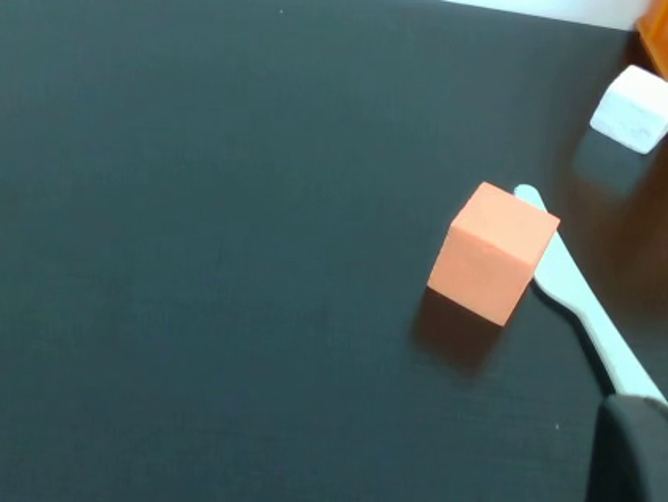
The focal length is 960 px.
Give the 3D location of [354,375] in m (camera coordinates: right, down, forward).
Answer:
(0.008, 0.049, 0.376)

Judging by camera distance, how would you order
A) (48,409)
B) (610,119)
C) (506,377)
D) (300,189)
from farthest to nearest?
(610,119)
(300,189)
(506,377)
(48,409)

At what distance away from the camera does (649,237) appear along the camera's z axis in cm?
49.0

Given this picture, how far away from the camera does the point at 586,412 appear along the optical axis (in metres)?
0.390

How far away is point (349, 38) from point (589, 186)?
16.9cm

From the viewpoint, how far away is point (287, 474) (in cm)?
33.5

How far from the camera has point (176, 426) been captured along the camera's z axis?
34.0 cm

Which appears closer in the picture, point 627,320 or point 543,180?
point 627,320

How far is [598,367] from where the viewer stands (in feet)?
1.348

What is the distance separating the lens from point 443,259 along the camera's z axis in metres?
0.409

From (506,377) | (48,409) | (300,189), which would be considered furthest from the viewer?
(300,189)

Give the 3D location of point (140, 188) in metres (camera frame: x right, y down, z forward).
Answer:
(-0.088, -0.029, 0.432)

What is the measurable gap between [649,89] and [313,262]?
24.4 cm

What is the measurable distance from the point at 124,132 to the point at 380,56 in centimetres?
17.9

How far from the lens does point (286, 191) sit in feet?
1.488

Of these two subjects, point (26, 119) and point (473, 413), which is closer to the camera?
point (473, 413)

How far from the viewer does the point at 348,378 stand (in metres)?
0.375

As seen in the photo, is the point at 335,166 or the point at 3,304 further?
the point at 335,166

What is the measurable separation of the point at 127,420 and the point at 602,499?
269mm

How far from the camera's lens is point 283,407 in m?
0.357

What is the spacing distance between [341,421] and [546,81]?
31.1 centimetres

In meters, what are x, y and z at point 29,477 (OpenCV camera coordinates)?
(-0.099, 0.074, 0.313)

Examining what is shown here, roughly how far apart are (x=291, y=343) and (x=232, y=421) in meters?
0.047
